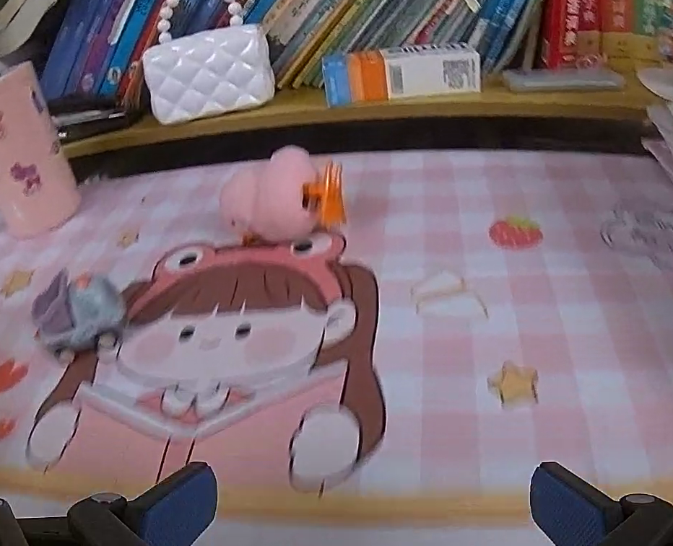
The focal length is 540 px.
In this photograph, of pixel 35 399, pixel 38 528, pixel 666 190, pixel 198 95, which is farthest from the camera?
pixel 198 95

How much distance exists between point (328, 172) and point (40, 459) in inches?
10.05

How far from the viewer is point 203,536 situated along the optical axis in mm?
210

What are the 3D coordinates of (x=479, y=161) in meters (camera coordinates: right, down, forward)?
(0.124, -0.100, 0.457)

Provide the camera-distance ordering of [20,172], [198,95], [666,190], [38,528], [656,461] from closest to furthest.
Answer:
[38,528] → [656,461] → [666,190] → [20,172] → [198,95]

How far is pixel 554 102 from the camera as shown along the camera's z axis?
45.7 cm

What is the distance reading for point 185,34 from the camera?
518 millimetres

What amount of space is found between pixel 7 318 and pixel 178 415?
214mm

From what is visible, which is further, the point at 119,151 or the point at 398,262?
the point at 119,151

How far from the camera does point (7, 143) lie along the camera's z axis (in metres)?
0.426

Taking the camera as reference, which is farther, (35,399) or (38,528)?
(35,399)

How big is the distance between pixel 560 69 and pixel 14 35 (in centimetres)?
60.8

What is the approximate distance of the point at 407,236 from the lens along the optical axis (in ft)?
1.221

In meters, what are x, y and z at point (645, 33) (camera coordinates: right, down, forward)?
(0.341, -0.285, 0.497)

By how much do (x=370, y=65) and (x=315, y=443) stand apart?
1.178 ft

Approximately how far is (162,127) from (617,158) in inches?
17.78

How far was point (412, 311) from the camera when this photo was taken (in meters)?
0.309

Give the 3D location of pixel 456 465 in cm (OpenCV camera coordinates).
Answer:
(5.3, 8.4, 22.3)

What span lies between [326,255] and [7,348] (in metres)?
0.246

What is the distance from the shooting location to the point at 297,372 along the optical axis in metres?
0.284

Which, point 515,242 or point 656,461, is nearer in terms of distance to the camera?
point 656,461

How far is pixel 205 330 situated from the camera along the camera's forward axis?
323 millimetres

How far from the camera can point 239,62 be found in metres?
0.497
